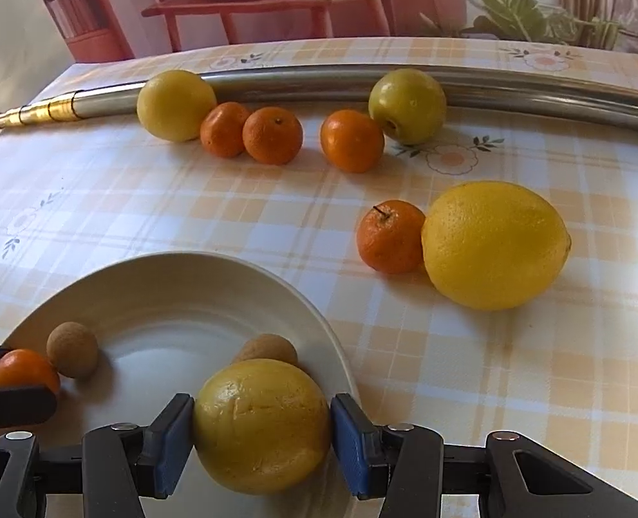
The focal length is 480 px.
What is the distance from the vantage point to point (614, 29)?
0.53m

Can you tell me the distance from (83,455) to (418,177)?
0.24 metres

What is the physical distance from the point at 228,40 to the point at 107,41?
284mm

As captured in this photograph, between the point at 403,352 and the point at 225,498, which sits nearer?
the point at 225,498

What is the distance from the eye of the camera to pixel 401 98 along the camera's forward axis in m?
0.27

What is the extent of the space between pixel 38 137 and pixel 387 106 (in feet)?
1.21

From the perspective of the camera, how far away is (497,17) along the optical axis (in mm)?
613

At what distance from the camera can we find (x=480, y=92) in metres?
0.29

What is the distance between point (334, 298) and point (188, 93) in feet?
0.62

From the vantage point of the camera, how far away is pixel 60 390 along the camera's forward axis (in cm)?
21.2

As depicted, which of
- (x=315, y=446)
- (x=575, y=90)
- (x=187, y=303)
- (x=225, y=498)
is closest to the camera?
(x=315, y=446)

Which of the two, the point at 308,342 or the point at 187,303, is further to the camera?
the point at 187,303

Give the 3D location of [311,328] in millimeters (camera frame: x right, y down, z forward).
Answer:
(-3, 27, 188)

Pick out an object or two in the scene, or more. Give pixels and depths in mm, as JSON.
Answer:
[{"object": "yellow-green fruit", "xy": [263, 426], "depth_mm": 116}]

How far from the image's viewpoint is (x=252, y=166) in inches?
12.21

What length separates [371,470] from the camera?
9.1cm

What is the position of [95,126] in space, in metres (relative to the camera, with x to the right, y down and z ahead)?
(-0.206, -0.128, 0.408)

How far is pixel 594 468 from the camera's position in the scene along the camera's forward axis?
0.15 m
